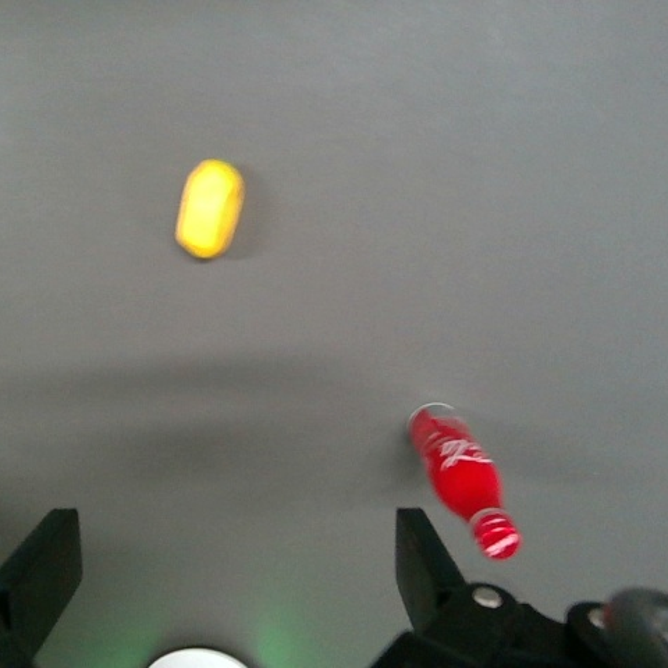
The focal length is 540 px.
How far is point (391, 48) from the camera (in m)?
0.446
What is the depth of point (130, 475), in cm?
55.6
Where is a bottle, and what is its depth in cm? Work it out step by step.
Position in the image: (464, 476)
Edges: (439, 495), (494, 467)
Span in pixels = sqrt((494 - 439)^2 + (495 - 467)^2) = 62 px
Physical span: about 4.7 cm
Distance = focal length * physical span / span in pixels = 540 * 4.7 / 62 = 40.9 cm
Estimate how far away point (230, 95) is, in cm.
46.0
